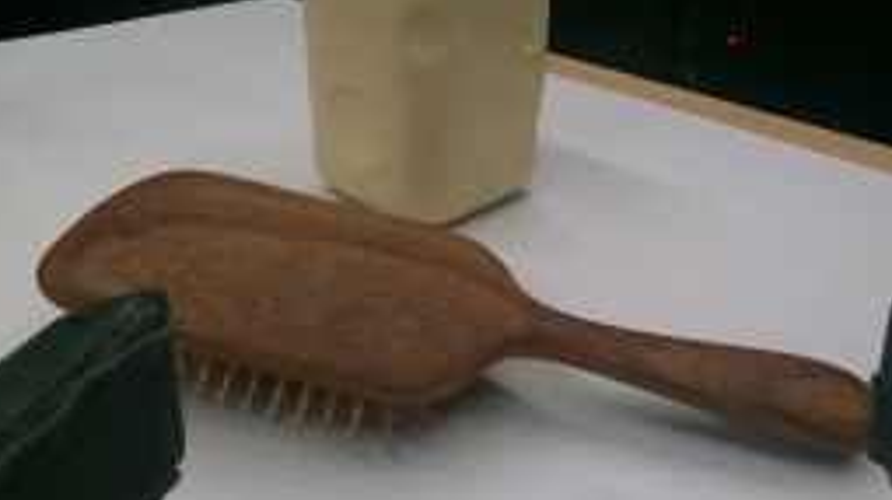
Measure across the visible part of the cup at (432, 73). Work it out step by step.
Physical size: about 9.7 cm
Edge pixels: (309, 73), (543, 73)
Size in the image = 543 - 309 = 234 px
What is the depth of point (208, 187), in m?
0.233
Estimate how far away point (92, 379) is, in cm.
7.0
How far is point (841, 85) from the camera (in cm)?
159.0
